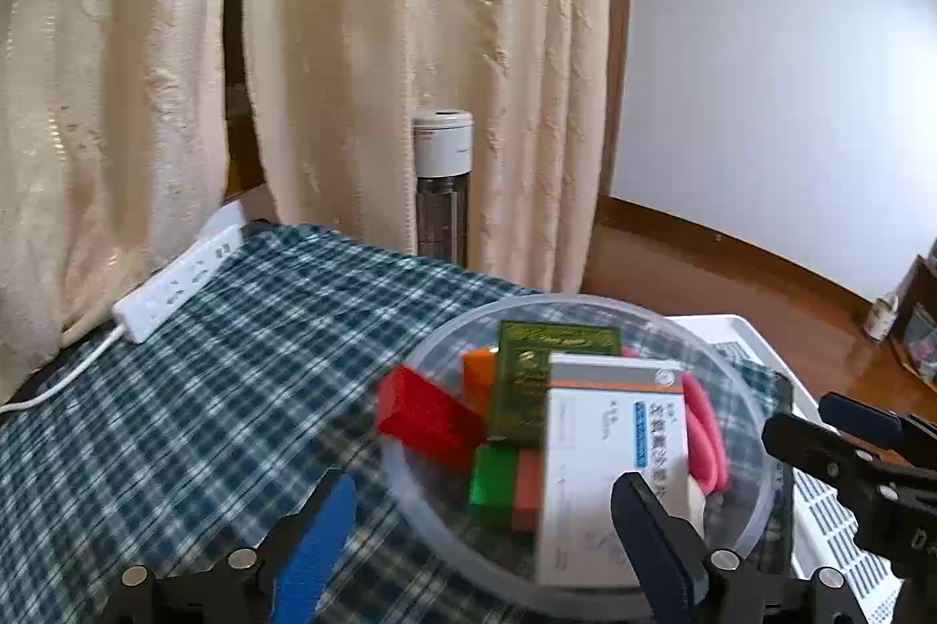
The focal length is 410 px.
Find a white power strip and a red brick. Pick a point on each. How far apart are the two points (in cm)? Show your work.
White power strip: pixel (181, 281), depth ≈ 34.3 cm
Red brick: pixel (424, 414), depth ≈ 19.2 cm
Gap in the image plane ≈ 31.2 cm
Depth gap = 34.3 - 19.2 = 15.1 cm
Distance = sqrt(gap in the image plane^2 + depth gap^2) = sqrt(31.2^2 + 15.1^2) = 34.7 cm
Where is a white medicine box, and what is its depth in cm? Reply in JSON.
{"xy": [613, 441], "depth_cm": 16.2}
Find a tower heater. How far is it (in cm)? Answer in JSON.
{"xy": [444, 182], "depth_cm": 60.1}
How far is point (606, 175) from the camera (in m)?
2.19
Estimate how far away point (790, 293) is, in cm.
193.0
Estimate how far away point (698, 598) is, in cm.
6.1
